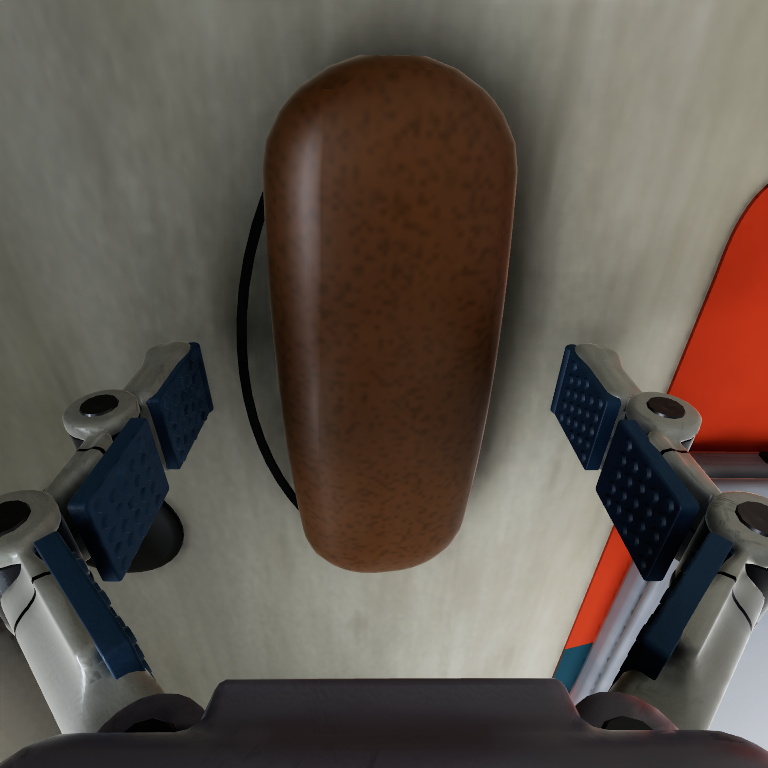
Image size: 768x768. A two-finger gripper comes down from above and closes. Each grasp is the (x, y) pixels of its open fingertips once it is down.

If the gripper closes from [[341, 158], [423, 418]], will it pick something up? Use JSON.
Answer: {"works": false, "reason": "too_narrow"}

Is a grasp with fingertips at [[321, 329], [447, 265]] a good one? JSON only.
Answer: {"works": false, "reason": "too_narrow"}

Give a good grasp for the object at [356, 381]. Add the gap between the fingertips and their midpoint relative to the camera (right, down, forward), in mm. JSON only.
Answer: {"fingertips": [[254, 349], [517, 350]], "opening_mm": 81, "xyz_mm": [1, -10, 152]}

